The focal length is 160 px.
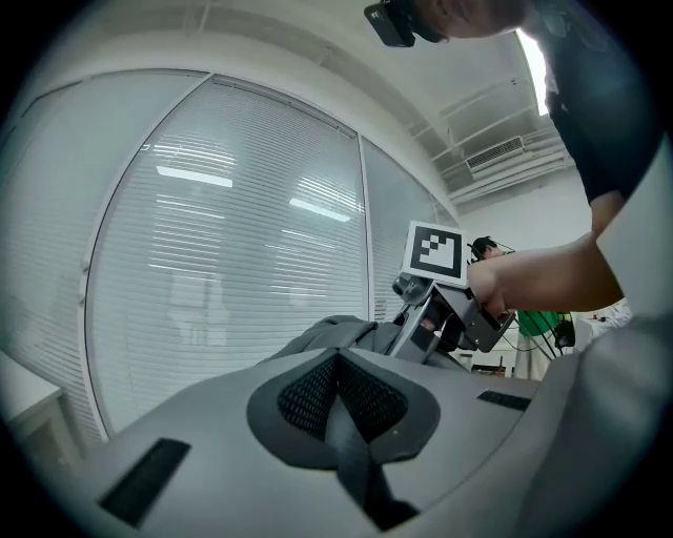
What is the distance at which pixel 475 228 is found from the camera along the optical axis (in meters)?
1.926

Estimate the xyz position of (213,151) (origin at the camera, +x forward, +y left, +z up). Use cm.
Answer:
(44.0, 49.0, 46.7)

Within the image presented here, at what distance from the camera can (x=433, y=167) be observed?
6.384ft

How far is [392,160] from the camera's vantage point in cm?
114.9

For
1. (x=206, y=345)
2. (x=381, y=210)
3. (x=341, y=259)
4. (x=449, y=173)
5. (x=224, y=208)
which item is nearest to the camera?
(x=206, y=345)

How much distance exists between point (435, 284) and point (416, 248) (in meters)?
0.044

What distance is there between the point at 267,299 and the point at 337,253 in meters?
0.336

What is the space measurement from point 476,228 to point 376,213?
85.89 inches

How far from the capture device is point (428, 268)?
15.8 centimetres

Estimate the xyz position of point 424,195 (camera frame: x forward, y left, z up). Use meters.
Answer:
(1.365, -0.841, 0.731)

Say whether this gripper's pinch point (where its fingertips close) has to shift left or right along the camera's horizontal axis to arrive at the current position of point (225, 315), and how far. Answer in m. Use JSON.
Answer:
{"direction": "left", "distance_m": 0.357}

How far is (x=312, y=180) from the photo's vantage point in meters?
0.667

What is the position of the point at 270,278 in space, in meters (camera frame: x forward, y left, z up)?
(0.512, 0.230, -0.030)

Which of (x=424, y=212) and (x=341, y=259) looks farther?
(x=424, y=212)

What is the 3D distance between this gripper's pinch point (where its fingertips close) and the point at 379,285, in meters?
0.683

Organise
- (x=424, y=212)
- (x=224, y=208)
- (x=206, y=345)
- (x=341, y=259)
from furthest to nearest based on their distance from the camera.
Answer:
(x=424, y=212), (x=341, y=259), (x=224, y=208), (x=206, y=345)

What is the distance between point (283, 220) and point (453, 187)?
2.876 m

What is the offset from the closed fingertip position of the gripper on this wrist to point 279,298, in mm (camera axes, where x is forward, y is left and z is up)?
(408, 211, -45)

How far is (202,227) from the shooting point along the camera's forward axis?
412 mm

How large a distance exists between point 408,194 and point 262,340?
136.6 centimetres

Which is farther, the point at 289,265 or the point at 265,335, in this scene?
the point at 289,265

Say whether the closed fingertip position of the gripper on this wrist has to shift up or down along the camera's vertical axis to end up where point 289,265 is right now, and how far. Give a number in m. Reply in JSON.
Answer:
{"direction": "up", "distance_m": 0.071}

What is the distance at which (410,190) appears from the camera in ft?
3.931

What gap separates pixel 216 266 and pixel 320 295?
376mm

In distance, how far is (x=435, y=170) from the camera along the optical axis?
1.964m

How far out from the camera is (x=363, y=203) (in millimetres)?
815

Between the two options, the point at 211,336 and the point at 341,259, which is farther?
the point at 341,259
